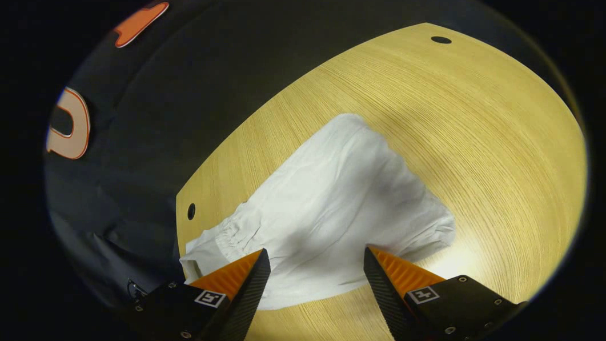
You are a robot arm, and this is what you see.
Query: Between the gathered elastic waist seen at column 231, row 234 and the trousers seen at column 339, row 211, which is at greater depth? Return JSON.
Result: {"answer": "gathered elastic waist"}
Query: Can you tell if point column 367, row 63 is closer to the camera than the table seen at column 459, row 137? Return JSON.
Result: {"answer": false}
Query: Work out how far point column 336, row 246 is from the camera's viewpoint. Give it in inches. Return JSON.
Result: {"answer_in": 7.3}
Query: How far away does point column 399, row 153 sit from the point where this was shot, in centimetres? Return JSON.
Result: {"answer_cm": 21.6}
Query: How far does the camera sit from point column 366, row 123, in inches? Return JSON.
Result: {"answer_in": 10.4}
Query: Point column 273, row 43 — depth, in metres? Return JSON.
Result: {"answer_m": 0.319}
